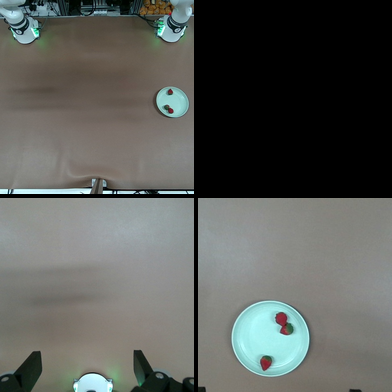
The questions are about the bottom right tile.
Prompt: Test: the plate at (253, 337) width greater than 0.5 metres? Yes or no?
Response: No.

Prompt: What is the Euclidean distance between the plate at (253, 337) and the single berry at (265, 363)? I need it in m.
Response: 0.076

